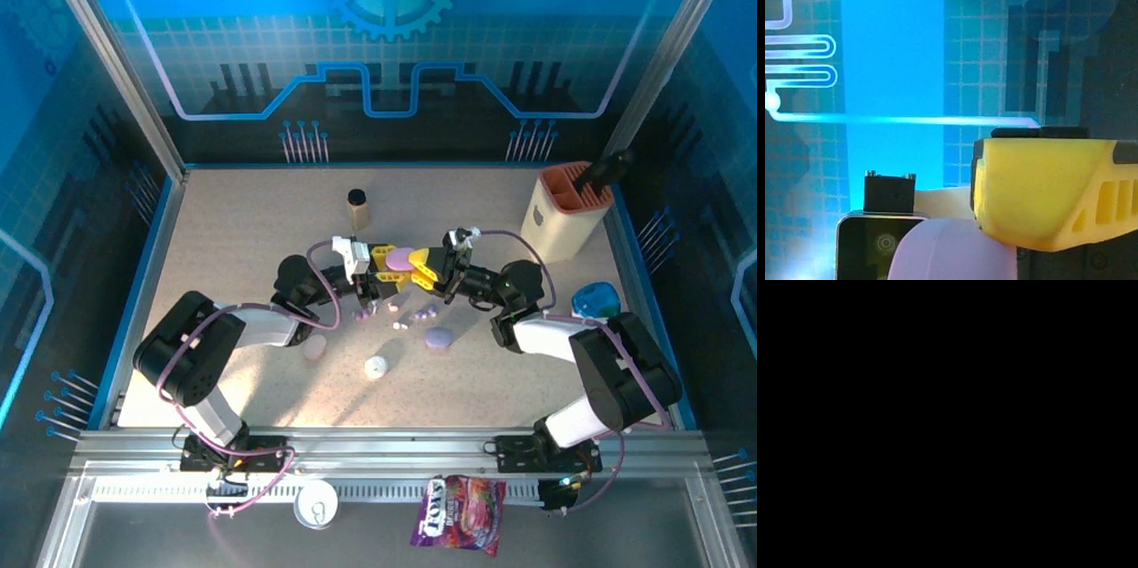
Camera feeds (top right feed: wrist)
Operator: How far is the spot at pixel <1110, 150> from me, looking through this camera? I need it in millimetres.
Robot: approx. 97 mm
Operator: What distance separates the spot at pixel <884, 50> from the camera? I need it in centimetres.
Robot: approx. 75.7 cm
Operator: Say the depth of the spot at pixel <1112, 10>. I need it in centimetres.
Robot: approx. 67.7 cm
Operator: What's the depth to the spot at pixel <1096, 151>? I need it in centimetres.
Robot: approx. 9.4 cm
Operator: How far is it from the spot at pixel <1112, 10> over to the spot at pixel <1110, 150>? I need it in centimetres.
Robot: approx. 65.5 cm
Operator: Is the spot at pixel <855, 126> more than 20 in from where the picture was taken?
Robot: yes
